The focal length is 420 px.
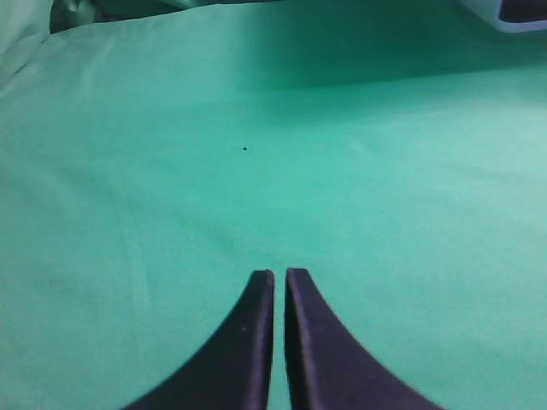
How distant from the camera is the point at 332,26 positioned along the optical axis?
1.842ft

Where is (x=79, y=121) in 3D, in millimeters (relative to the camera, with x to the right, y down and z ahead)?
(-206, -74, 450)

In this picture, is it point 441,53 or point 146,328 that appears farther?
point 441,53

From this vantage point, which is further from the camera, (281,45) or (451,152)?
(281,45)

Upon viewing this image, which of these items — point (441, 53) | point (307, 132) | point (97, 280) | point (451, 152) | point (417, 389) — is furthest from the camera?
point (441, 53)

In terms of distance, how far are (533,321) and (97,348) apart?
24.5 centimetres

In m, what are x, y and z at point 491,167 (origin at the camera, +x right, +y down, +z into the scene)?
(0.165, -0.017, 0.320)

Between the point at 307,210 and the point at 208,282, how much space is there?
89mm

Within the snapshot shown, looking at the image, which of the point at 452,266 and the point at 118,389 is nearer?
the point at 118,389

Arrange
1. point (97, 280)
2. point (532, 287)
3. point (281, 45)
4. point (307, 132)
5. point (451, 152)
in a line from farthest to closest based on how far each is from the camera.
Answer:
point (281, 45)
point (307, 132)
point (451, 152)
point (97, 280)
point (532, 287)

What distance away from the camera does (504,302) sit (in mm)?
237

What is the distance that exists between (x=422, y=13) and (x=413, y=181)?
13.38 inches

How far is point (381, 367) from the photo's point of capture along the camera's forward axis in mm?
77

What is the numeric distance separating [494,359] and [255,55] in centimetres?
42.2

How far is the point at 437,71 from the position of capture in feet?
1.44

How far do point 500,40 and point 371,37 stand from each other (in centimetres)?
14.2

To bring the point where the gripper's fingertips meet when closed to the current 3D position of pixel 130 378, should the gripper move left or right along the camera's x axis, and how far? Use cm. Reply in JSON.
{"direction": "left", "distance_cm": 8.1}

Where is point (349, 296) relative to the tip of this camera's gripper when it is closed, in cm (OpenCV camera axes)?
(4.3, 2.8, 13.2)

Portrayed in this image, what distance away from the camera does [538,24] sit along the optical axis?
0.48 m

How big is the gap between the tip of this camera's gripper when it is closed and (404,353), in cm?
13.3

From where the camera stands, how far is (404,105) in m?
0.40

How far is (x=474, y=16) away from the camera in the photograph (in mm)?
528

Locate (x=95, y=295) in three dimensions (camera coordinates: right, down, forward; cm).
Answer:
(-11.6, 6.8, 27.7)

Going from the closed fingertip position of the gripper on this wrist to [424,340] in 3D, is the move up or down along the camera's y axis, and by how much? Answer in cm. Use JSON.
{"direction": "down", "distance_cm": 4.5}

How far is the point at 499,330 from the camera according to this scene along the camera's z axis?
226mm

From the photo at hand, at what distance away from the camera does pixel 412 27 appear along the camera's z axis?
1.726 feet

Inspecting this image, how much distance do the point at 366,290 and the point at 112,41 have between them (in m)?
0.54
